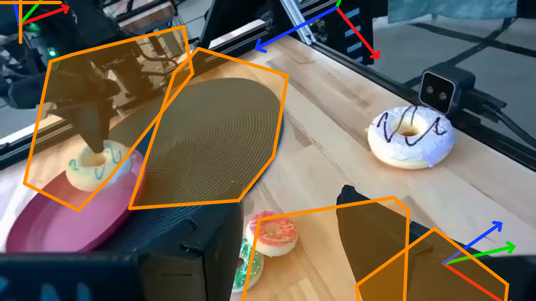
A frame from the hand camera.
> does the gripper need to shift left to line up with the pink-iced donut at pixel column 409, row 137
nope
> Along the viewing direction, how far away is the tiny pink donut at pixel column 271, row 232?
~254 mm
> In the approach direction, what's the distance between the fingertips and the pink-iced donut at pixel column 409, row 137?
~174 mm
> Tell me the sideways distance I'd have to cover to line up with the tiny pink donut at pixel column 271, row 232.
left: 9 mm
